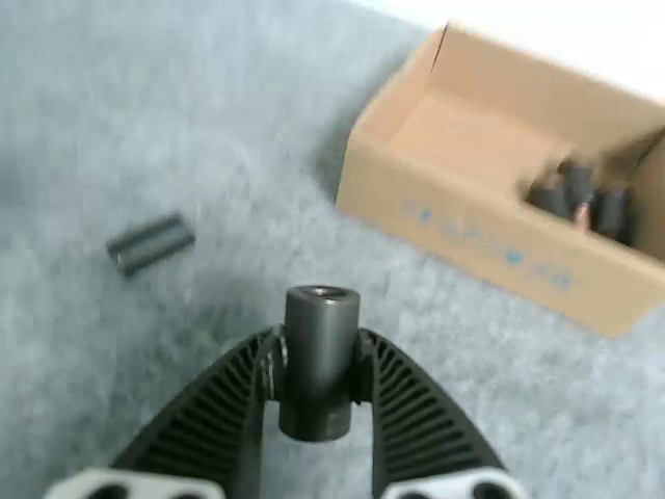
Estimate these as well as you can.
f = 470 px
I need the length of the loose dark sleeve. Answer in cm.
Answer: 3
